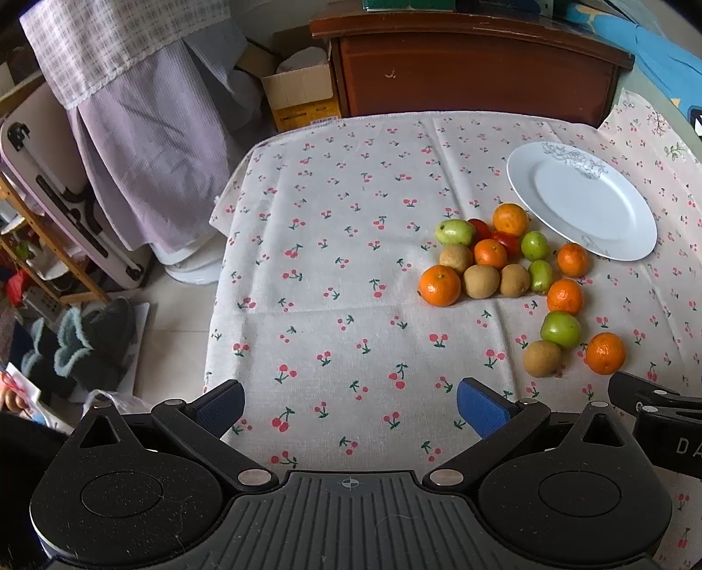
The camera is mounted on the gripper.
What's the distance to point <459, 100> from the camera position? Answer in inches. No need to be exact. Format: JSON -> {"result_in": 16}
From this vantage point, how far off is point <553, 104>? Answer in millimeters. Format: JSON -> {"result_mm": 374}
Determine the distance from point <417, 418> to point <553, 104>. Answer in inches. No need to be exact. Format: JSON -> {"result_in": 20}
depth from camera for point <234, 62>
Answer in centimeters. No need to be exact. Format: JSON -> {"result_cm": 44}
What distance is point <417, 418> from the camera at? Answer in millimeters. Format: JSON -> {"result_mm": 208}
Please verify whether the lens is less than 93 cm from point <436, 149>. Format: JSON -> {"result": true}
